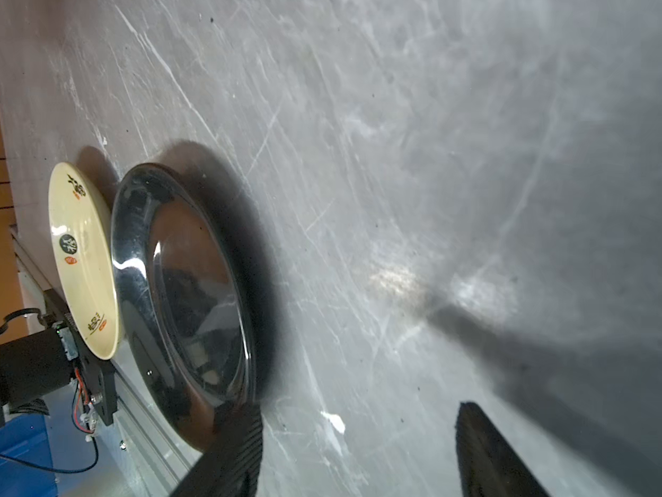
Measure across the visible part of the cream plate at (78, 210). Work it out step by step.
True size ≈ 15.7 cm
Edge pixels: (74, 166), (93, 352)
Size in the image = √((93 − 74)² + (352 − 166)²) = 187 px
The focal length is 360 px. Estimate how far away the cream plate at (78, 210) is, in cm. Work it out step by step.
Depth = focal length × true size / size in the image = 360 × 15.7 / 187 = 30.2 cm
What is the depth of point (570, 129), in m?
0.083
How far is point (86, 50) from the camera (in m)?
0.260
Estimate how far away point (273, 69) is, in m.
0.142
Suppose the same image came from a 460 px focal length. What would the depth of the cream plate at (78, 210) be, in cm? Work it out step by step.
Depth = focal length × true size / size in the image = 460 × 15.7 / 187 = 38.6 cm
